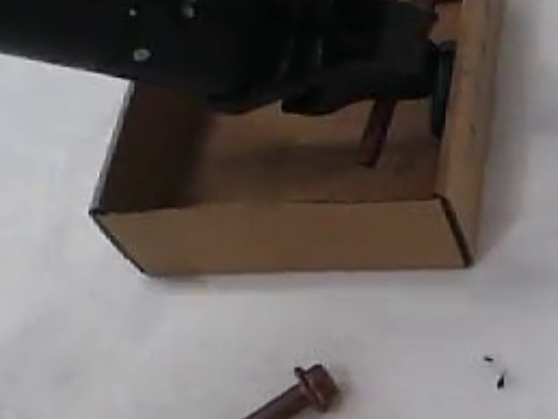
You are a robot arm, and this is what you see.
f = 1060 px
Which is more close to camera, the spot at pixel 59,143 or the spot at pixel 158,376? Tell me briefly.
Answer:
Going with the spot at pixel 158,376.
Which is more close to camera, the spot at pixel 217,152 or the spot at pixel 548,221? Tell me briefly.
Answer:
Going with the spot at pixel 548,221.
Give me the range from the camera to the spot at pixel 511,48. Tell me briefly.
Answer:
Roughly 46.7 centimetres.
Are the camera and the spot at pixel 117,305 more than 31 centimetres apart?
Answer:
Yes
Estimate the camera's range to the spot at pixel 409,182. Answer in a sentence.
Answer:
The camera is 44.2 centimetres from the spot at pixel 409,182.
